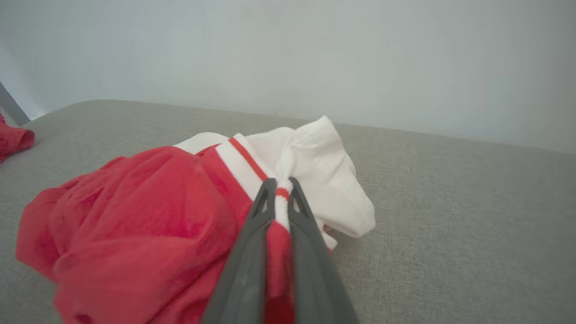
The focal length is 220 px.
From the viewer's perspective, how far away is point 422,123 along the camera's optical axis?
0.46m

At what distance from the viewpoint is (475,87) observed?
39.0 cm

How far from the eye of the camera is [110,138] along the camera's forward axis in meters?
0.34

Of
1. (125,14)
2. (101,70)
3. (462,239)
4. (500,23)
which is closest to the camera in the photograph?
(462,239)

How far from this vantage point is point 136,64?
1.876ft

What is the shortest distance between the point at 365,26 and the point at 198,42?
0.36m

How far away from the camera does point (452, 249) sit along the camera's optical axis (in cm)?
17.1

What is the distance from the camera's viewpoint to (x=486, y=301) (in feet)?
0.47

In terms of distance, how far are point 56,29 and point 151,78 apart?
0.33m

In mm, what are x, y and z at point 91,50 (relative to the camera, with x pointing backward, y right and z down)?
(-586, -560, -362)

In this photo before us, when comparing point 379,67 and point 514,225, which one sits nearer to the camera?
point 514,225

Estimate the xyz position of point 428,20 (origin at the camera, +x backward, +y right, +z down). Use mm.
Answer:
(-354, 229, -264)

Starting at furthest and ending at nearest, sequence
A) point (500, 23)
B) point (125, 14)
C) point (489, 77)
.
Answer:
point (125, 14) → point (489, 77) → point (500, 23)

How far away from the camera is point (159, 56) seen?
1.766ft

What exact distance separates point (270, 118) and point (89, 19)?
0.59 meters

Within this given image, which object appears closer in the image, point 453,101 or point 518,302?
point 518,302

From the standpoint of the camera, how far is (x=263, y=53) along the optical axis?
46.4 cm

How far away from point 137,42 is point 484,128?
81.0 cm

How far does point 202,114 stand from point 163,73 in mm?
281

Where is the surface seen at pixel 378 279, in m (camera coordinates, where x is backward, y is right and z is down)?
(-0.158, 0.064, 0.072)

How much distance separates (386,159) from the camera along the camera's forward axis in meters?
0.26

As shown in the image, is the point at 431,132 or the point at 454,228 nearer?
the point at 454,228

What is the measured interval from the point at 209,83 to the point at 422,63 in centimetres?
46.7
